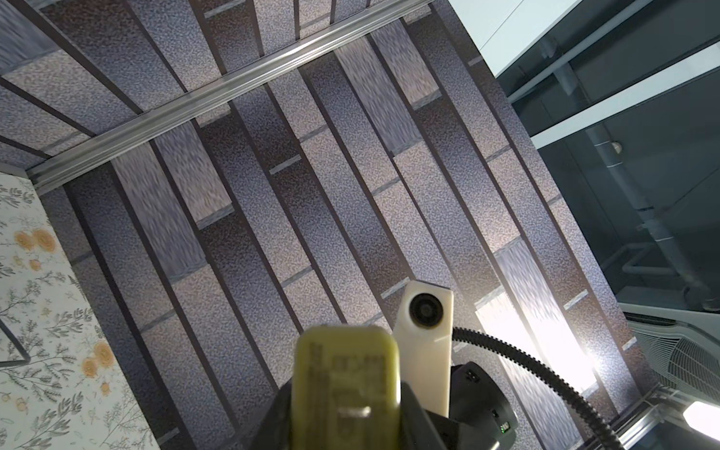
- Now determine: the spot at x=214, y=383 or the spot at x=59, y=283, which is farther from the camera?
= spot at x=214, y=383
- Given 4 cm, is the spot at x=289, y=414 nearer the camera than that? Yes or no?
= no
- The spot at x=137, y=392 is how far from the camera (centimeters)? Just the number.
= 58.8
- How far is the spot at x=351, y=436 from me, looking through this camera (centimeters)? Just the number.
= 6.8
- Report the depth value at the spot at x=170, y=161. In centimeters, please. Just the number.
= 63.3
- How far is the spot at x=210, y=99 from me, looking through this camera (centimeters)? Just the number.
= 64.0
